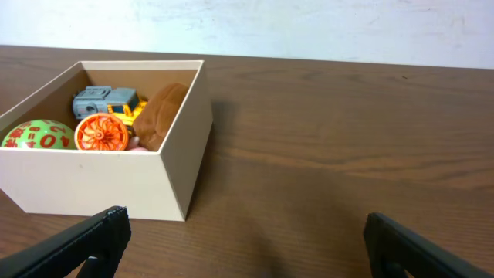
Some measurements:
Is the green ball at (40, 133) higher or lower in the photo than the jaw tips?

higher

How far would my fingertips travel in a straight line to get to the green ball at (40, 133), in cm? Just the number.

25

